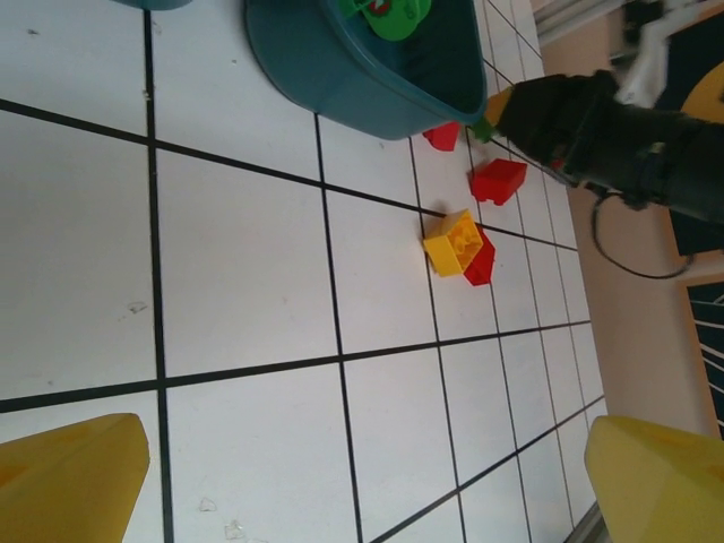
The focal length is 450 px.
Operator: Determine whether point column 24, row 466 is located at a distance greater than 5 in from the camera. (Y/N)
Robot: N
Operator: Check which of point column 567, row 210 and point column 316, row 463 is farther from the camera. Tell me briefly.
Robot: Point column 567, row 210 is deeper.
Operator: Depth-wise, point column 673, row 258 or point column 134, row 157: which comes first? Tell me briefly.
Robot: Going with point column 134, row 157.
